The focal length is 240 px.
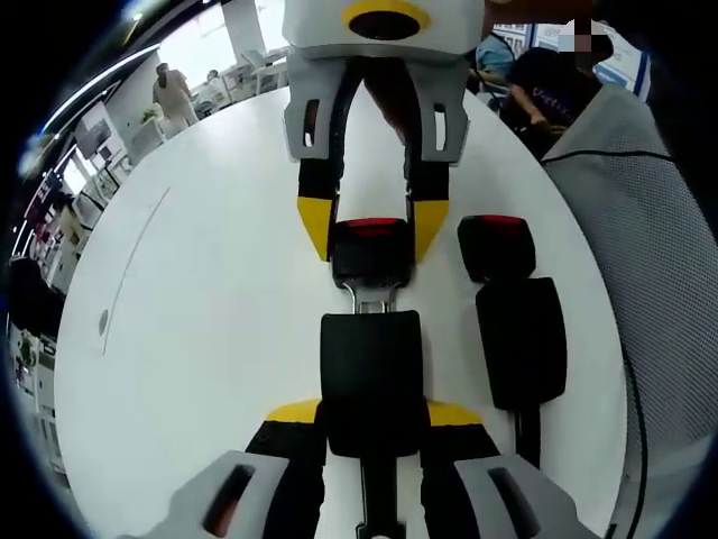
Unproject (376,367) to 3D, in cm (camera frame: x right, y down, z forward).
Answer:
(0.3, 3.8, 10.8)

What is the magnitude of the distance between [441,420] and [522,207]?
20.4 cm

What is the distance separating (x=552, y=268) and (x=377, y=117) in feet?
0.966

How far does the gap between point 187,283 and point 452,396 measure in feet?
0.766

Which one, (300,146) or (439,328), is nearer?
(300,146)

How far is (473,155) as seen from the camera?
225 mm

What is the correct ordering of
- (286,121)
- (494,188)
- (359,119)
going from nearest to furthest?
(286,121) → (494,188) → (359,119)

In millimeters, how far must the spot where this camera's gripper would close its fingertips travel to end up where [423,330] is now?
52

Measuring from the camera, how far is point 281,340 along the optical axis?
0.483ft

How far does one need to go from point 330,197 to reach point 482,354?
0.134 m

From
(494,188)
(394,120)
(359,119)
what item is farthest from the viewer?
(359,119)

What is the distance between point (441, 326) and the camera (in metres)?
0.145

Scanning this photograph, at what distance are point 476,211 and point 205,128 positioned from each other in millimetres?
622

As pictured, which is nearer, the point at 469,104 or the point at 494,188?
the point at 494,188

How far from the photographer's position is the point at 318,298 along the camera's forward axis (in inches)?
6.27

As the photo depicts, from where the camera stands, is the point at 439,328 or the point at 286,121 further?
the point at 439,328

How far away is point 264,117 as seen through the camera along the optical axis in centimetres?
33.2

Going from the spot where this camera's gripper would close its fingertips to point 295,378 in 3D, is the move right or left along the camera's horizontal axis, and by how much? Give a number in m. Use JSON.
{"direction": "left", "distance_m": 0.049}

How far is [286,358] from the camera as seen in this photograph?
0.465ft

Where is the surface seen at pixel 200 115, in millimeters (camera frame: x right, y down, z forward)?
(-2480, -2514, 2128)

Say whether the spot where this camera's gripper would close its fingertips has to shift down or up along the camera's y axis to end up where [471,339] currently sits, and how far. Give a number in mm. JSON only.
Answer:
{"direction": "up", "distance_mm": 25}

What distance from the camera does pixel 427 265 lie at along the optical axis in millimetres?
165

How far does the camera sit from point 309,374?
5.38 inches

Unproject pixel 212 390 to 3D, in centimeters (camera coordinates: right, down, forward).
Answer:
(-11.3, 7.5, 13.3)

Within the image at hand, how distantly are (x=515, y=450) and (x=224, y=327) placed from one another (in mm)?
218

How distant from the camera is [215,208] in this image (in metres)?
0.216

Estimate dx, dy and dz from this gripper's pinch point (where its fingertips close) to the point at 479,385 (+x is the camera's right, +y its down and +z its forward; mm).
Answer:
(64, 2, 10)
